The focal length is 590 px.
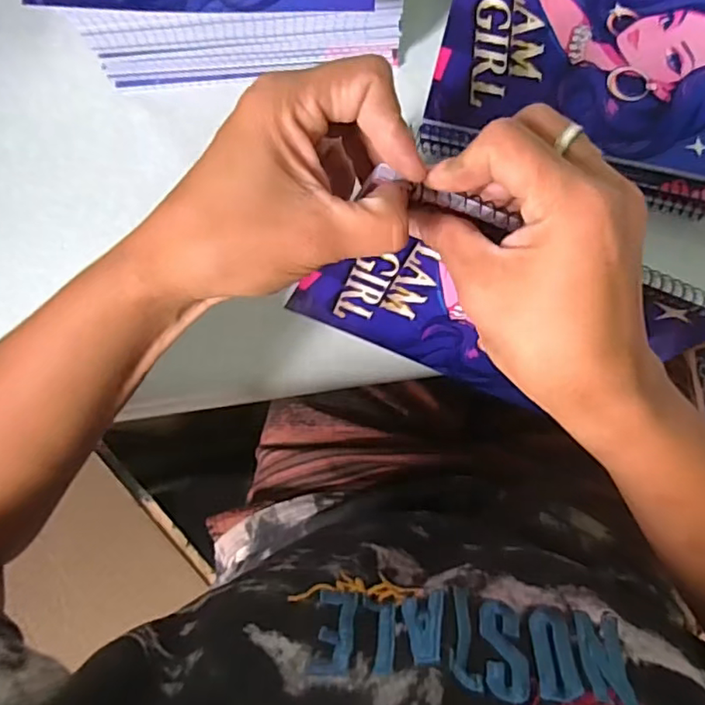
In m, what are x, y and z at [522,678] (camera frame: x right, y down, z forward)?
(0.066, 0.125, 0.231)

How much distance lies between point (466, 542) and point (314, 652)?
0.443ft

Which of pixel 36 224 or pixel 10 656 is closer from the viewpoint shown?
pixel 10 656

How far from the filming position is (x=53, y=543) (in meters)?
0.571

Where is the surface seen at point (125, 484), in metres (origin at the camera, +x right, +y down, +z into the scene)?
(-0.227, 0.131, 0.613)

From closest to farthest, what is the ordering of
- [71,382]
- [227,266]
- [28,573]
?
[227,266]
[71,382]
[28,573]

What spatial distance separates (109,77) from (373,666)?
0.393 metres

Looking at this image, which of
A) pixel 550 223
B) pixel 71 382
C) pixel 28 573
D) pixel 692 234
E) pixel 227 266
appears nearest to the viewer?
pixel 550 223

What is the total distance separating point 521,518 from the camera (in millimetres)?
441

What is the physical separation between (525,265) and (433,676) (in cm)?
14.8

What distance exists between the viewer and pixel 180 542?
2.013 feet

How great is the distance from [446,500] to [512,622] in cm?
18.2

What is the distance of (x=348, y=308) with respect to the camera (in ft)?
1.101

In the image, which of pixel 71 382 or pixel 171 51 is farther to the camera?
pixel 171 51

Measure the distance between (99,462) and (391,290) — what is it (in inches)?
16.59

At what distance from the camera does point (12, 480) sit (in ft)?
0.839

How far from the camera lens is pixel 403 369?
38.0 centimetres

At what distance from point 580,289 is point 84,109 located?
1.237 feet

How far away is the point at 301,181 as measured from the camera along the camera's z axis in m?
0.206

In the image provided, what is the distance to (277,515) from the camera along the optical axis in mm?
469

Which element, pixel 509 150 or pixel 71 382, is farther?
pixel 71 382

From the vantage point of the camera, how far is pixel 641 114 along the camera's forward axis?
1.129 ft

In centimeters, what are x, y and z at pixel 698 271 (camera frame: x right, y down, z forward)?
(22.7, -5.4, 37.1)
